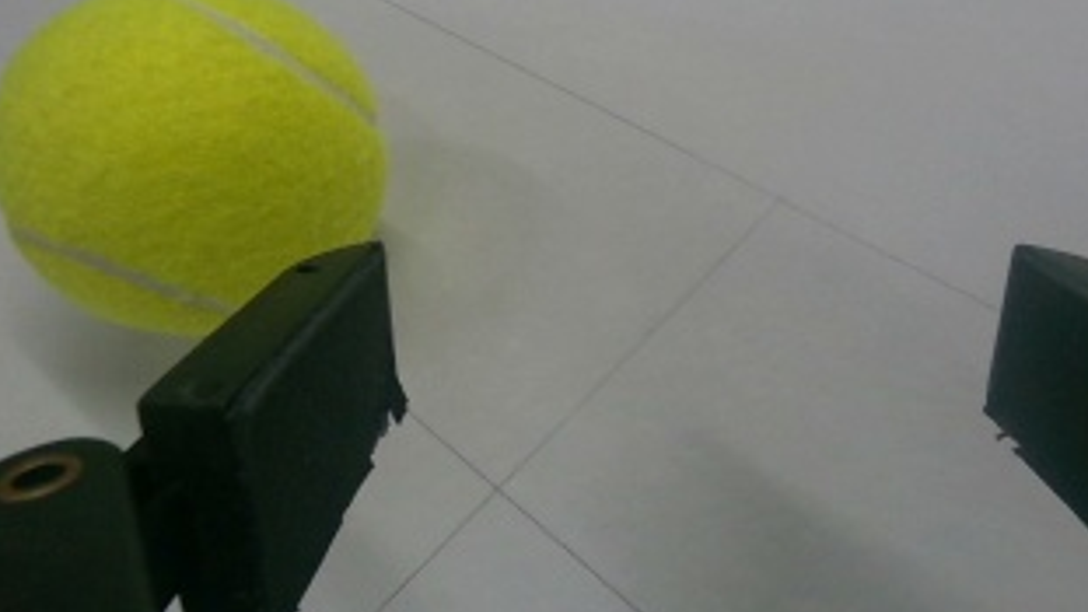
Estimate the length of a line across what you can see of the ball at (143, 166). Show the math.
True size ≈ 6.2 cm
Endpoints: (14, 242), (343, 50)
Apparent size = √((343 − 14)² + (242 − 50)²) = 381 px
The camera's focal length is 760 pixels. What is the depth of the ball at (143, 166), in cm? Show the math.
Depth = focal length × true size / apparent size = 760 × 6.2 / 381 = 12.4 cm
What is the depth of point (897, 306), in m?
0.158
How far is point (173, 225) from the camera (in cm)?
11.8
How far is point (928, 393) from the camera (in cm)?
14.5
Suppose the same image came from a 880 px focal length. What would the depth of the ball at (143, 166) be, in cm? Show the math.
Depth = focal length × true size / apparent size = 880 × 6.2 / 381 = 14.3 cm
